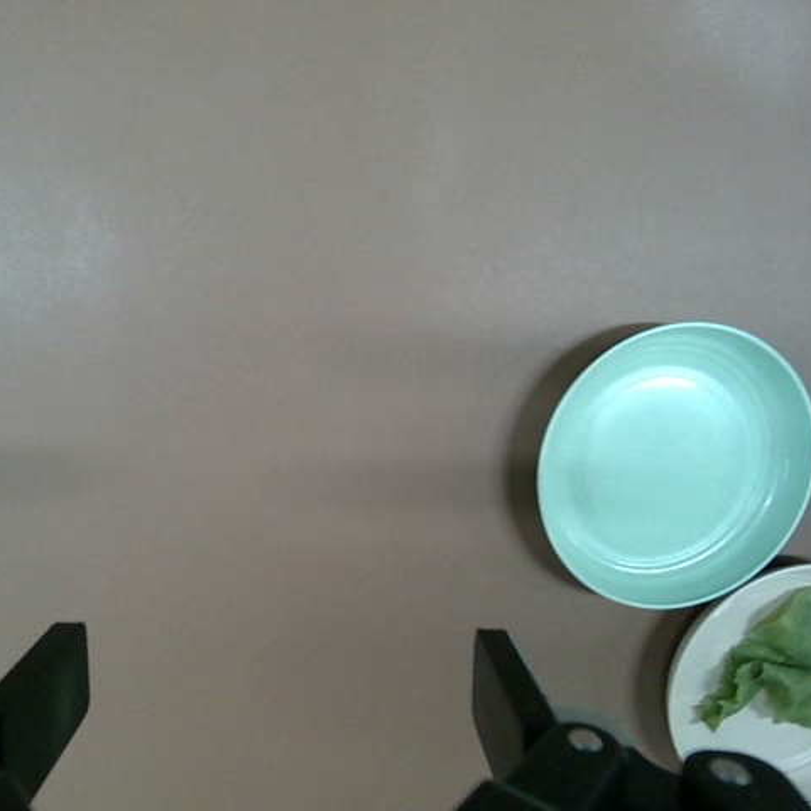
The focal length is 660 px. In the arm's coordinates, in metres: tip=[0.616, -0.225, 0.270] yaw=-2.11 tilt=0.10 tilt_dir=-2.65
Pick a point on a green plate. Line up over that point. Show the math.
Green plate: at (680, 448)
Spot straight below the gripper: (270, 449)
Offset right in the picture ≈ 0.286 m
Offset up in the picture ≈ -0.010 m
Picture right, in the arm's axes = (cos(yaw), sin(yaw)) = (cos(-2.11), sin(-2.11)) = (-0.513, -0.858)
Picture up, in the arm's axes = (-sin(yaw), cos(yaw)) = (0.858, -0.513)
Move = offset right · picture right + offset up · picture up = 0.286 · (-0.513, -0.858) + (-0.010) · (0.858, -0.513) = (-0.155, -0.240) m
Target = tip + move = (0.616, -0.225) + (-0.155, -0.240) = (0.461, -0.465) m
Length of the move = √((-0.155)² + (-0.240)²) = 0.286 m
Already lined up (within 0.02 m)? 0.286 ≥ 0.02, so no
